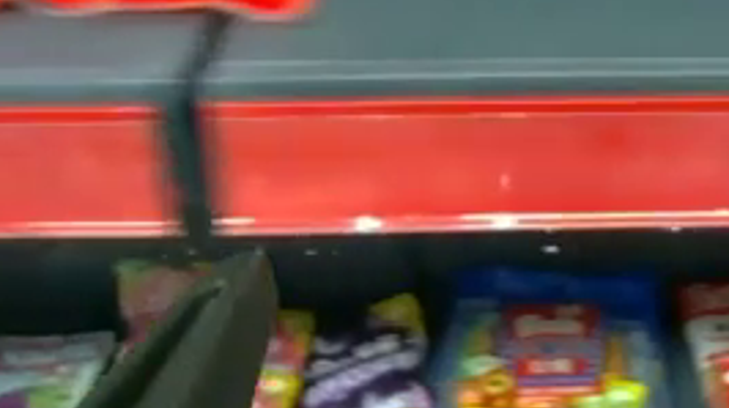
(1) Where along the depth axis is the spot at (x=557, y=20), counting from the camera? Answer in mm.
Solution: 287
(2) How much distance separates the camera from the spot at (x=119, y=204)? Answer in mm.
Solution: 289
(3) How far into the scene is the spot at (x=226, y=335), counting from the camera? Answer in mm.
Solution: 113
(4) The spot at (x=278, y=20) — depth? Answer in mm.
Solution: 306
(5) Need depth of the spot at (x=130, y=198) from the camera. Answer in mm.
Solution: 288
